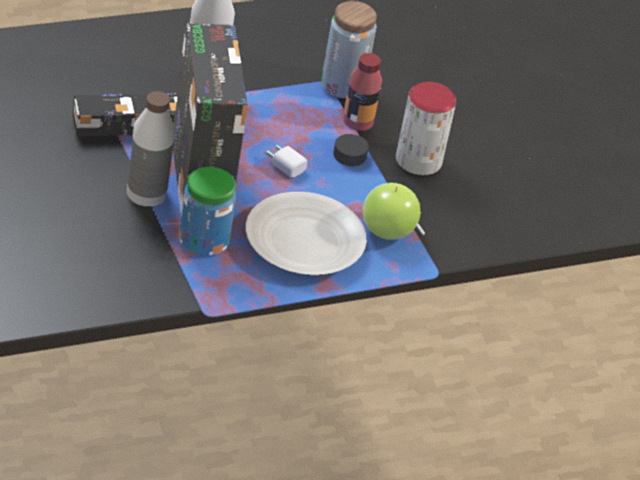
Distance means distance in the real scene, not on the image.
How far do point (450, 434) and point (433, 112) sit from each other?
104.3 centimetres

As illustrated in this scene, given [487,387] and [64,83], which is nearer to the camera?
[64,83]

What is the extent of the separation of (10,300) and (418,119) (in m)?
0.627

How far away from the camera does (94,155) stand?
3225 mm

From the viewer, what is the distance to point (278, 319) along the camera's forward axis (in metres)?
4.263

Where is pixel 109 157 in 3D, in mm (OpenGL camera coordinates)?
(-290, 114, -3226)

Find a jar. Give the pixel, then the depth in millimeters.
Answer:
(347, 45), 3318 millimeters

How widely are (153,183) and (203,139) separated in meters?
0.121

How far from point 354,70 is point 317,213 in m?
0.240

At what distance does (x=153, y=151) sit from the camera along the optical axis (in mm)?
3095

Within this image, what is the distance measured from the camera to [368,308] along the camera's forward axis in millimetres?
4317

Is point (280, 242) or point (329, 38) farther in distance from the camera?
point (329, 38)

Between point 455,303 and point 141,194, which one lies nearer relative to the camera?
point 141,194

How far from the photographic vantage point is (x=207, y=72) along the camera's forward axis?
10.038ft

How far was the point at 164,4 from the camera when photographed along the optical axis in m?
4.910

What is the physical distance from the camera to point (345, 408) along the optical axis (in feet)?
13.522

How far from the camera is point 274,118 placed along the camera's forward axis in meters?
3.335

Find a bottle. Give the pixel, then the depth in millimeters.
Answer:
[363, 93], 3295 millimeters

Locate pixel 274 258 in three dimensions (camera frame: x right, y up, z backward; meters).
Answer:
(-0.060, -0.024, -3.099)
